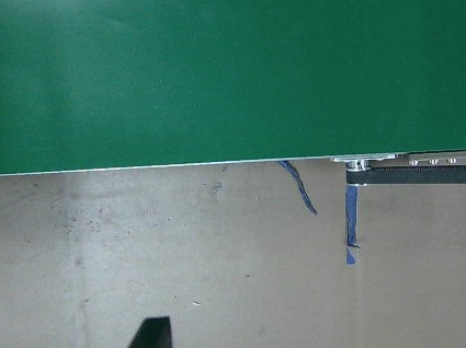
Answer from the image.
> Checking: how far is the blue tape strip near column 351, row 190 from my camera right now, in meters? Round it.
About 0.45 m.
